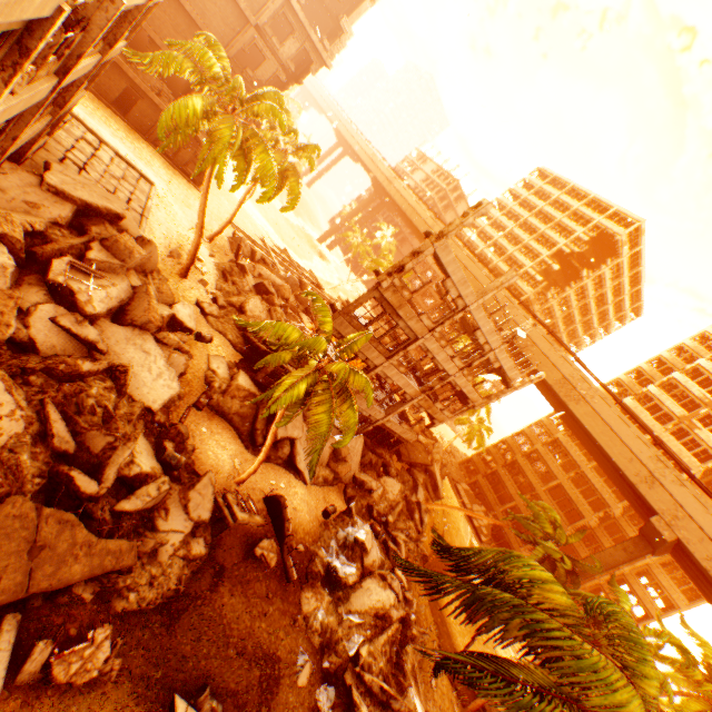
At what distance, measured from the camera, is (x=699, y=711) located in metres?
25.1

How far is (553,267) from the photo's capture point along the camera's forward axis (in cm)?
5694

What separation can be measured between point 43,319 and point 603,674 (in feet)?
50.5

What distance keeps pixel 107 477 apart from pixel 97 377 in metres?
3.49

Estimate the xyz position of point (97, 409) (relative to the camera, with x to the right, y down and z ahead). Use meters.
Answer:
(-8.10, 1.69, 11.15)

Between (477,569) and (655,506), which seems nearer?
(477,569)

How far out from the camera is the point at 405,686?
15039 mm

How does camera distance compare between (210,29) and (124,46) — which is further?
(210,29)

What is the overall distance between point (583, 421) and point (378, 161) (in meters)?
61.5

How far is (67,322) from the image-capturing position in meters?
11.4

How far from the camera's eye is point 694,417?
133ft

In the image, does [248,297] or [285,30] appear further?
[285,30]

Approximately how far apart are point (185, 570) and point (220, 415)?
285 inches

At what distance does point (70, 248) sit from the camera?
13.0 metres

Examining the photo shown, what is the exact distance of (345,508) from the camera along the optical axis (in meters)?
20.8

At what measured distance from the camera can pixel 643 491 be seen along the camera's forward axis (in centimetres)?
2662

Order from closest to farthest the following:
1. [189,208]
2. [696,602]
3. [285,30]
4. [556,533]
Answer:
[556,533] → [189,208] → [285,30] → [696,602]

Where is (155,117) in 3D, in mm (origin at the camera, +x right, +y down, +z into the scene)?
(-16173, -19219, 28672)

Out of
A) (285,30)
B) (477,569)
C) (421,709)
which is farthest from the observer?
(285,30)

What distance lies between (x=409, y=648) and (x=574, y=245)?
66.5 meters

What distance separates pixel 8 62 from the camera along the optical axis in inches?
219

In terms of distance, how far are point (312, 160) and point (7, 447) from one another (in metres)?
24.8

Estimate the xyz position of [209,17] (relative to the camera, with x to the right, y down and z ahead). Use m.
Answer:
(-10.52, -24.37, 25.61)
